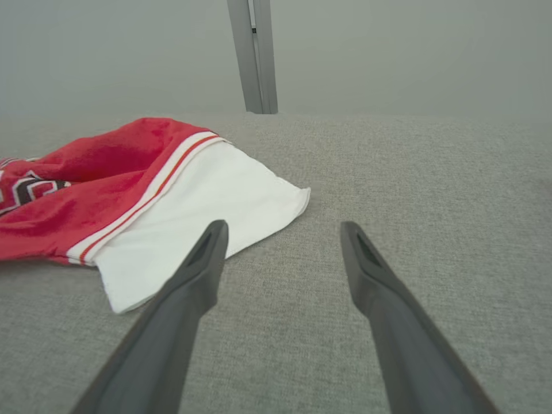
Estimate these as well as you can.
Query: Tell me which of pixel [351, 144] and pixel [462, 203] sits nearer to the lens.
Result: pixel [462, 203]
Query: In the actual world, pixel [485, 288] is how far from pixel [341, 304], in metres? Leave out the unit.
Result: 0.076
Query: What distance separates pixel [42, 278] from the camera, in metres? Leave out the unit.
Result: 0.183
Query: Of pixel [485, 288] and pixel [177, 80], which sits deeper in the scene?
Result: pixel [177, 80]
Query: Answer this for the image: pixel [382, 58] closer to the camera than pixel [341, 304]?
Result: No.
